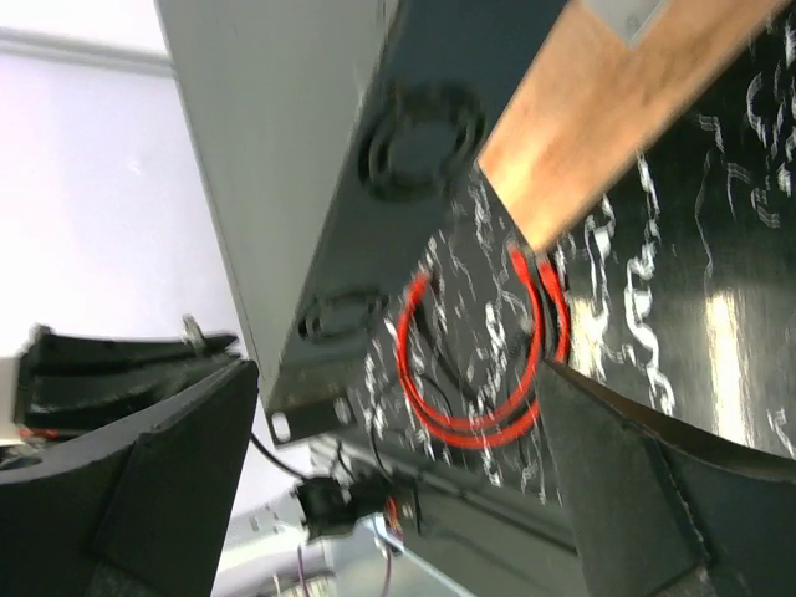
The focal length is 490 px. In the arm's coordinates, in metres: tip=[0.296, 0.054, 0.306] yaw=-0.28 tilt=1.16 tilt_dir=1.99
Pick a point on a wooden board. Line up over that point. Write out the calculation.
Wooden board: at (595, 100)
Where the gripper would land: (780, 307)
Offset right in the image ≈ -0.129 m
Offset up in the image ≈ 0.160 m
Image right, in the arm's axes = (cos(yaw), sin(yaw)) = (cos(-0.28), sin(-0.28)) = (0.961, -0.276)
Image up, in the arm's axes = (-sin(yaw), cos(yaw)) = (0.276, 0.961)
Move = offset right * image right + offset up * image up = -0.129 * (0.961, -0.276) + 0.160 * (0.276, 0.961) = (-0.080, 0.189) m
Target = tip + move = (0.296, 0.054) + (-0.080, 0.189) = (0.216, 0.243) m
Length of the move = sqrt((-0.080)^2 + 0.189^2) = 0.205 m
Lined up already (within 0.02 m)? 0.205 >= 0.02, so no
